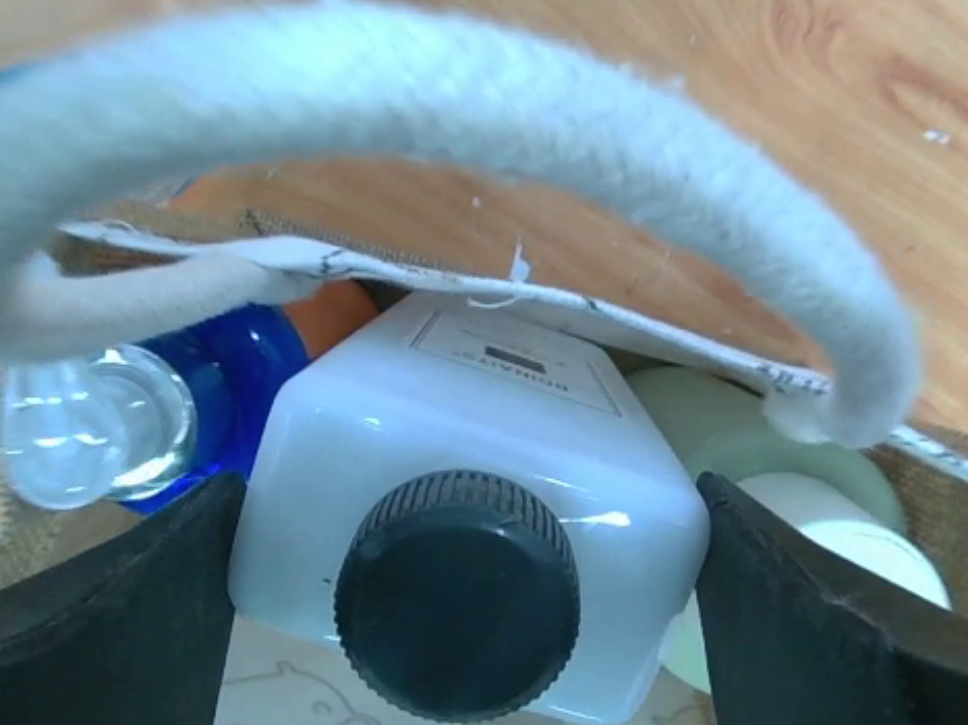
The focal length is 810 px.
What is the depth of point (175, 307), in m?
0.123
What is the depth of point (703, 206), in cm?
6.4
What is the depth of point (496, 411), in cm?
13.4
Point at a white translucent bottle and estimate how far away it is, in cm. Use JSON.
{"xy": [475, 518], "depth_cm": 11.3}
